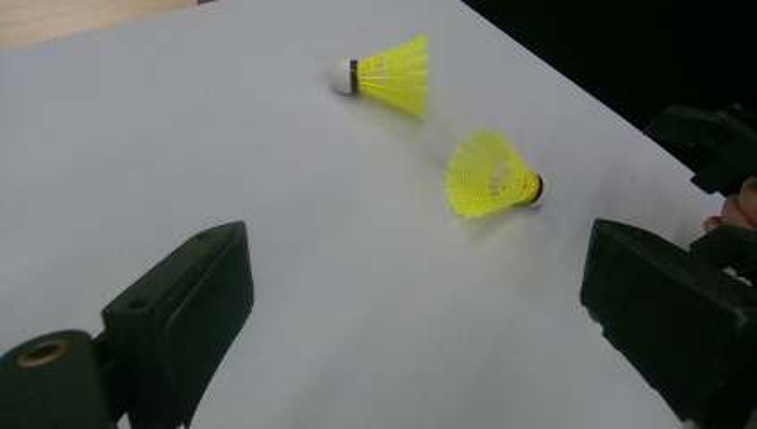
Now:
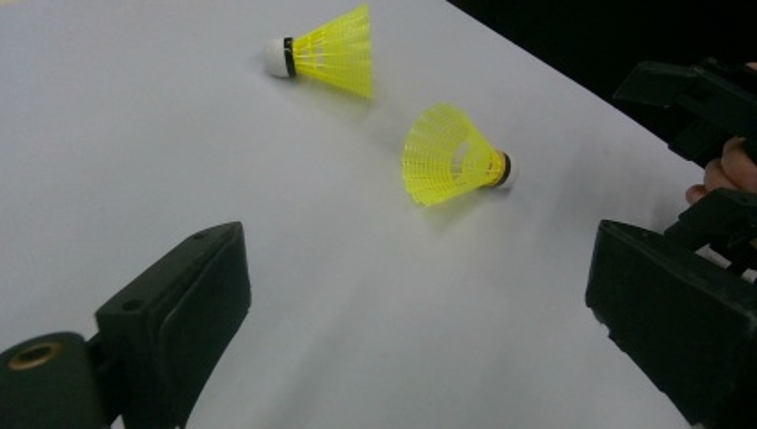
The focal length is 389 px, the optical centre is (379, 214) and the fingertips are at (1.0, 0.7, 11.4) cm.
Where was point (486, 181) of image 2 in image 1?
[520, 199]
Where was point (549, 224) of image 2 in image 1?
[573, 240]
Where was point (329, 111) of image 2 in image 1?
[384, 127]
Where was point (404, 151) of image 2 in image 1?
[449, 167]
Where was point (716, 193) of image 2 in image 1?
[723, 228]
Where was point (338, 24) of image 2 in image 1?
[399, 51]
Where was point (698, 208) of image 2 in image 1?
[710, 237]
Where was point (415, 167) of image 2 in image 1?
[457, 182]
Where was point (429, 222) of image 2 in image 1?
[466, 232]
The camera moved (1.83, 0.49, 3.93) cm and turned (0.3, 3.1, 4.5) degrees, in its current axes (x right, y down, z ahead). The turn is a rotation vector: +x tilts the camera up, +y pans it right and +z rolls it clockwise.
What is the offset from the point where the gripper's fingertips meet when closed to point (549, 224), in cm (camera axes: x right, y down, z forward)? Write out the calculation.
Same point in image 1: (573, 240)
Lens distortion: small
With the camera's turn undone = (573, 240) rotated by (-0.3, -3.1, -4.5) degrees = (549, 227)
Shift in y = 227 − 224 = 3 px, too small to triangulate
Depth ≈ 28.5 cm
Right of the camera = (x − centre x) × depth ÷ focal length = (549 − 379) × 28.5 ÷ 389 = 12.5 cm
Down from the camera = (y − centre y) × depth ÷ focal length = (224 − 214) × 28.5 ÷ 389 = 0.7 cm
From the fingertips = (right, down, depth) − fingertips = (12.5, 0.7, 28.5) − (1.0, 0.7, 11.4) = (11.5, 0.0, 17.1) cm
Between the fingers? no
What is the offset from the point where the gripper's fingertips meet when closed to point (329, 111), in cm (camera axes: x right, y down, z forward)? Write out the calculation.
Same point in image 1: (384, 127)
Lens distortion: small
With the camera's turn undone = (384, 127) rotated by (-0.3, -3.1, -4.5) degrees = (356, 130)
Shift in x = 356 − 329 = 27 px
Pixels from centre = 356 − 379 = -23 px
Depth = (focal length × move right − pixels from centre × move ahead) ÷ shift = (389 × 1.83 − (-23) × 3.93) ÷ 27 = (711.87 − (-90.39)) ÷ 27 = 802.26 ÷ 27 = 29.7 cm
Right of the camera = (x − centre x) × depth ÷ focal length = (329 − 379) × 29.7 ÷ 389 = -3.8 cm
Down from the camera = (y − centre y) × depth ÷ focal length = (111 − 214) × 29.7 ÷ 389 = -7.9 cm
From the fingertips = (right, down, depth) − fingertips = (-3.8, -7.9, 29.7) − (1.0, 0.7, 11.4) = (-4.8, -8.6, 18.3) cm
Between the fingers? no
